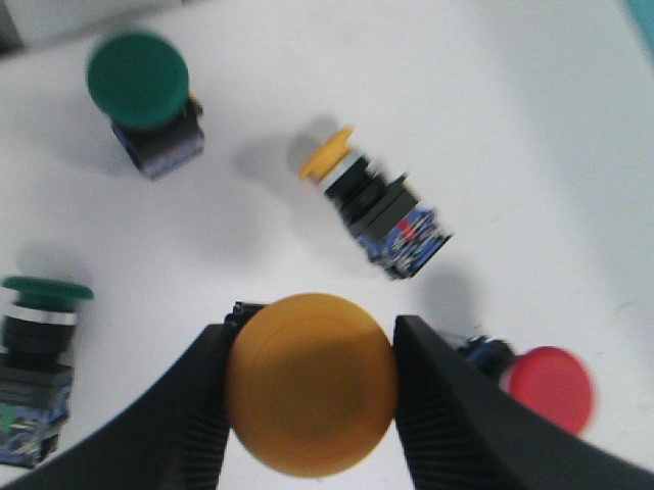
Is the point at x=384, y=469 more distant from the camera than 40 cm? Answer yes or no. No.
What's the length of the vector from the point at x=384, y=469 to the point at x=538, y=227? 16.1 cm or so.
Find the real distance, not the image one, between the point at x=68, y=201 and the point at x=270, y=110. It comes to 11.5 cm.
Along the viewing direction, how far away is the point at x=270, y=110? Estimated at 28.3 cm.
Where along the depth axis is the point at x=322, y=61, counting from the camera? Approximately 29.3 cm.
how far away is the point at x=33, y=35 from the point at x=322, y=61 Roughly 15.2 cm in a straight line.
